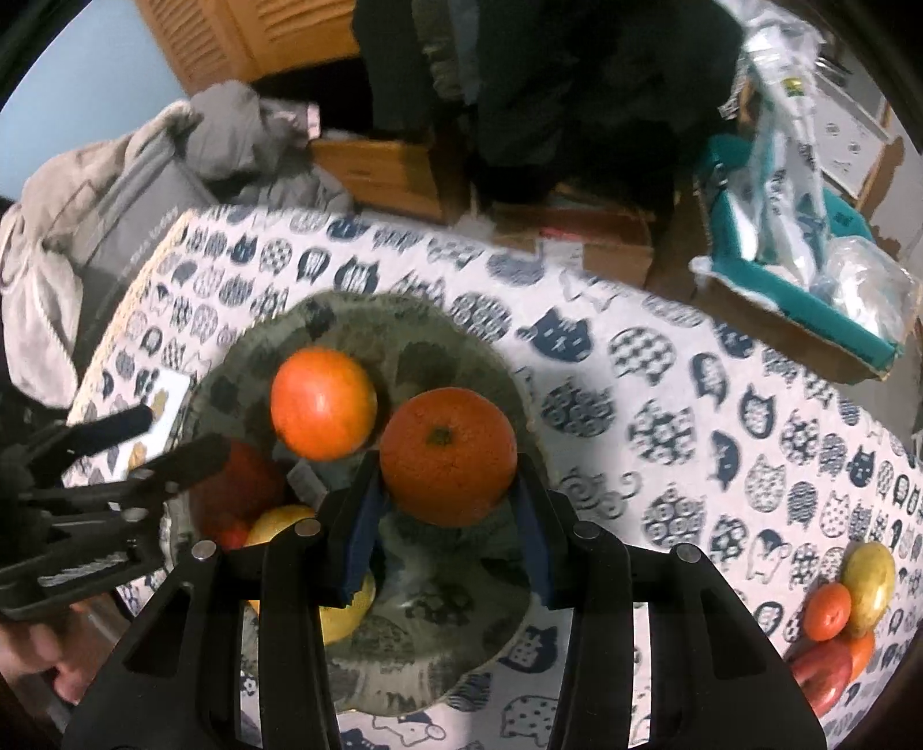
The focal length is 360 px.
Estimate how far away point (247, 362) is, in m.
0.234
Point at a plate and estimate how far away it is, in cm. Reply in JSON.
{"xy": [453, 592], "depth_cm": 17.1}
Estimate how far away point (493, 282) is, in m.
0.230
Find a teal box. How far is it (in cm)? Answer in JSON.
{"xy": [728, 264], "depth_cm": 25.7}
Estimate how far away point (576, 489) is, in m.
0.173
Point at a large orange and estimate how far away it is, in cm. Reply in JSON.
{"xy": [447, 443], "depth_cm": 9.6}
